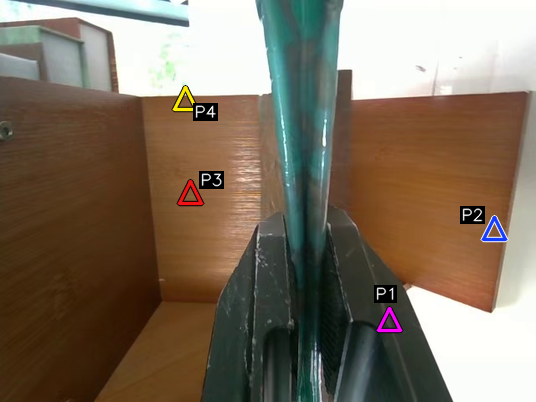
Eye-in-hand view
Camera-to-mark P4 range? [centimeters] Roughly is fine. 23
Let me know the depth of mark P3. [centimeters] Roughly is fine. 25
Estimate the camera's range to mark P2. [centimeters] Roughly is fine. 23
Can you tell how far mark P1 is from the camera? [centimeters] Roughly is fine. 6
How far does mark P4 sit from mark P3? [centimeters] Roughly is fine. 7
